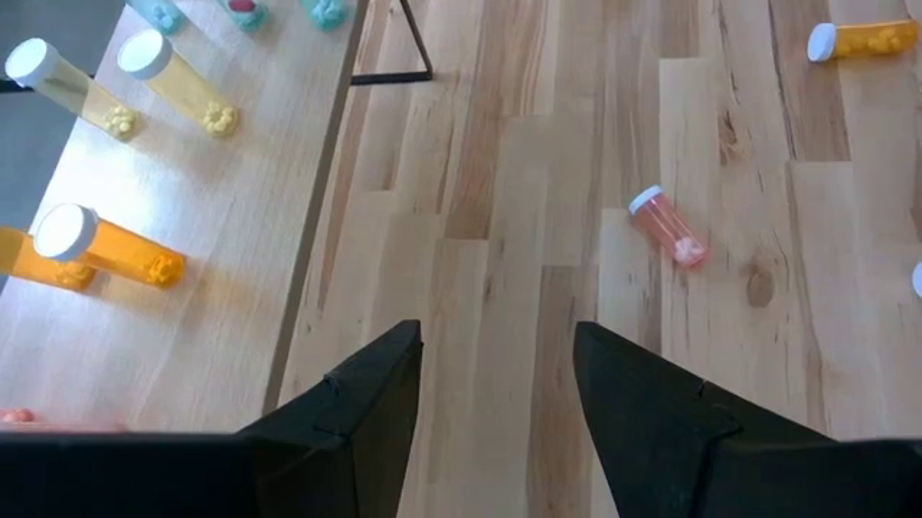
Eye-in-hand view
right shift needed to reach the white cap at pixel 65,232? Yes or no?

no

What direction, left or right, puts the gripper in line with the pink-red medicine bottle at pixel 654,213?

I'd say right.

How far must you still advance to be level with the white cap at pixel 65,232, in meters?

That'd be 0.097 meters.

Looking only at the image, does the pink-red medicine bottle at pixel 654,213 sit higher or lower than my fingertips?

The pink-red medicine bottle at pixel 654,213 is higher in the image.

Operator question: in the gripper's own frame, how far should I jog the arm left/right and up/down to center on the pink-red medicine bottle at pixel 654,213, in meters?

Go 0.133 meters to the right and 0.029 meters down.

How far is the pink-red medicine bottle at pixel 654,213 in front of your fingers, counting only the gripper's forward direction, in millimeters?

Approx. 247 millimeters.

